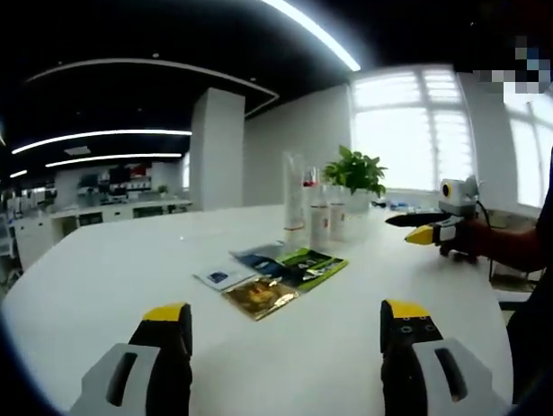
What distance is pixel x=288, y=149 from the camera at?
322.2 cm
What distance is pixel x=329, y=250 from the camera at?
33.4 cm
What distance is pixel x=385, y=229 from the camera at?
49.5 cm
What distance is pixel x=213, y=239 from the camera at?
42.1 cm
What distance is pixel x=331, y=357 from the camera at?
9.8 cm
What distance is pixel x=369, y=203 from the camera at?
96.7 cm
